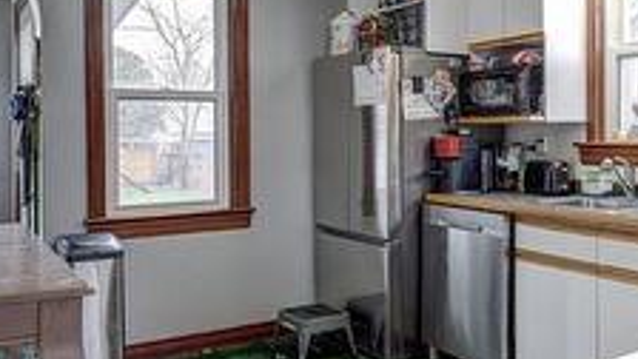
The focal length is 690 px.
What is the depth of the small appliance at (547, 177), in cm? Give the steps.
Edge pixels: (522, 177), (571, 177)
True size ≈ 24.0 cm
Apparent size = 571 − 522 = 49 px
Depth = focal length × true size ÷ apparent size = 690 × 24.0 ÷ 49 = 338.0 cm
